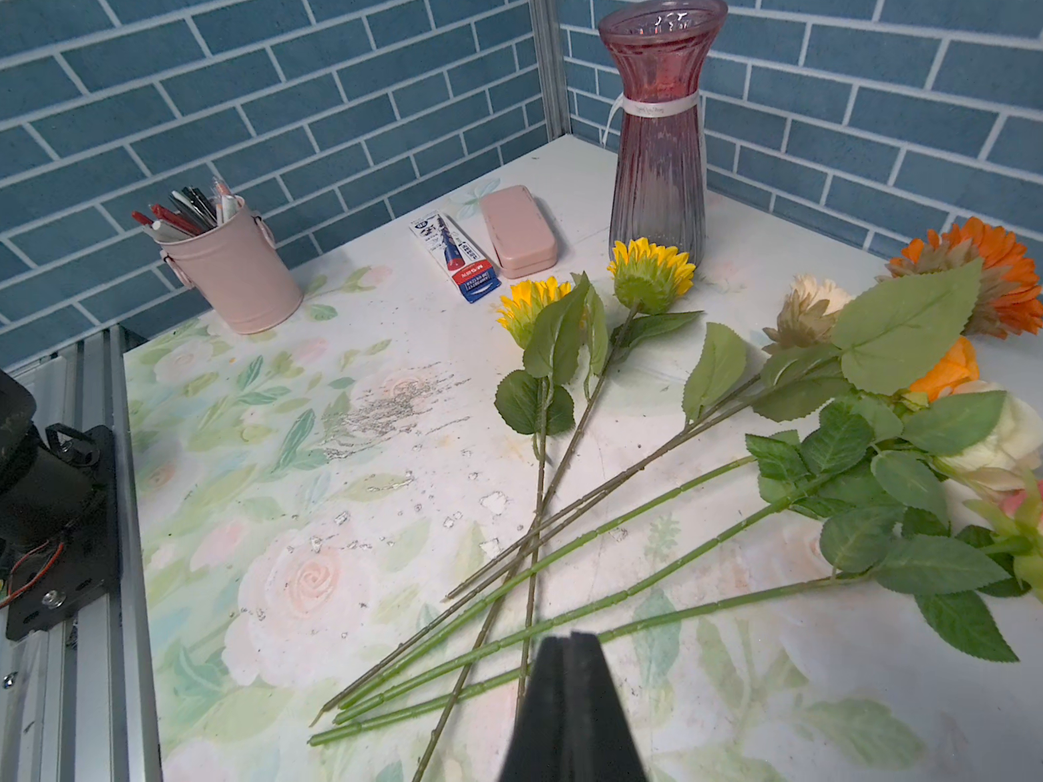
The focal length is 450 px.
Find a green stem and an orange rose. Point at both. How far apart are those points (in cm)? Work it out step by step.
Green stem: at (585, 538), depth ≈ 31.7 cm
Orange rose: at (955, 371), depth ≈ 31.7 cm
Offset across the image ≈ 28.3 cm
Depth offset = 31.7 - 31.7 = 0.0 cm
Straight-line distance = √(offset across the image² + depth offset²) = √(28.3² + 0.0²) = 28.3 cm
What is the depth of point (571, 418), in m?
0.39
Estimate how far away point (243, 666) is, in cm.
30.8
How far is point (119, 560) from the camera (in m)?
0.37
